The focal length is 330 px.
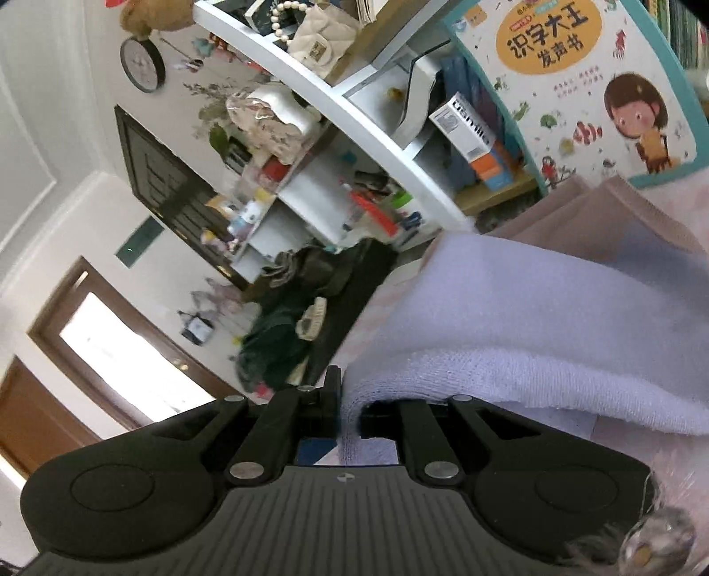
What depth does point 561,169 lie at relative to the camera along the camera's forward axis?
30.9 cm

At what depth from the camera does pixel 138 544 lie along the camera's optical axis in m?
0.031

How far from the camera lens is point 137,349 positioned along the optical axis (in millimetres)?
2308

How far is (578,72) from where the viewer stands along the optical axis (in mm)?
220

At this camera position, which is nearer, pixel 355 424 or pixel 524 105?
pixel 355 424

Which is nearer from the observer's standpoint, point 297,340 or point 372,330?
point 372,330

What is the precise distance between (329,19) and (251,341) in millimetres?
670

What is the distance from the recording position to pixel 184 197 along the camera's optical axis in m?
1.837

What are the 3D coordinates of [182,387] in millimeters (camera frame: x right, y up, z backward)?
(-1345, -762, -2451)

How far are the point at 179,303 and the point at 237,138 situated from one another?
69.64 inches

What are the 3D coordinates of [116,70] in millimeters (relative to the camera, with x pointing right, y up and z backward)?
(-1091, 1079, -1016)

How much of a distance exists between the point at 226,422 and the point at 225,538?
0.121ft

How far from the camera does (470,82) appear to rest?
1.231 ft

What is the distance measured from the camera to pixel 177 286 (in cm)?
246.9

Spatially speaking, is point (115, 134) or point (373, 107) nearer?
point (373, 107)

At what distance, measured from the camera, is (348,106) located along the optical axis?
1.419 ft

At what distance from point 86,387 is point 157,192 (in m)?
1.703

